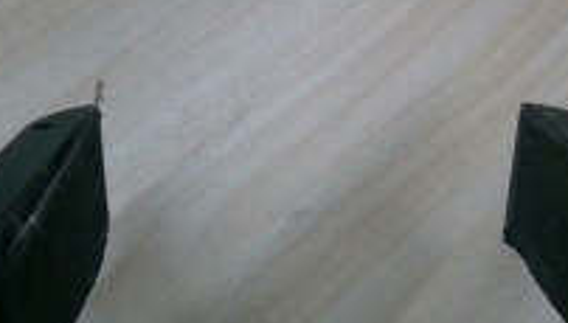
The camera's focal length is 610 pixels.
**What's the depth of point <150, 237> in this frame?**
about 116 millimetres

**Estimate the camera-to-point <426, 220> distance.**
about 123 millimetres

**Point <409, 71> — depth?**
about 133 millimetres

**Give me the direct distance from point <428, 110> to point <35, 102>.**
about 83 millimetres

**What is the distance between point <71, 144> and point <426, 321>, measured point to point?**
about 73 millimetres

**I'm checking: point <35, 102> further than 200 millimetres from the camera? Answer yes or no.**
no

